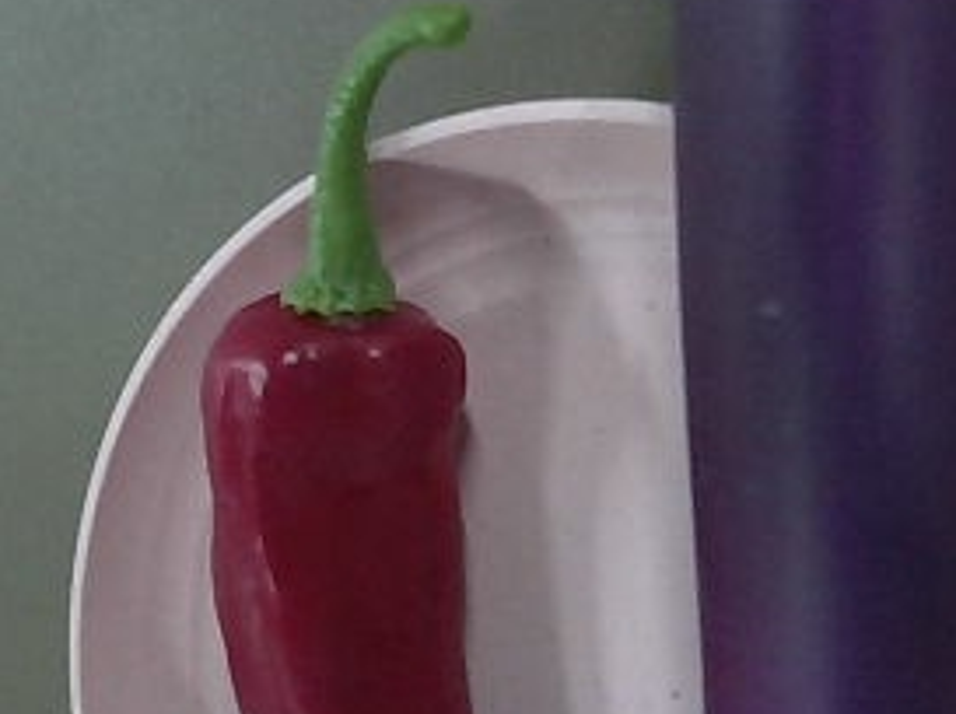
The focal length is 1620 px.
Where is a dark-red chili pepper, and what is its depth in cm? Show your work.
Position in the image: (330, 379)
Opposite edges: (214, 578), (462, 564)
Size in pixels = sqrt((462 - 214)^2 + (578 - 564)^2) = 248 px
Physical size: about 4.0 cm
Distance = focal length * physical size / size in pixels = 1620 * 4.0 / 248 = 26.1 cm
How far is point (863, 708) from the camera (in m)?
0.193
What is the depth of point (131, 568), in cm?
30.0
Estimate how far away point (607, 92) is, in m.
0.262
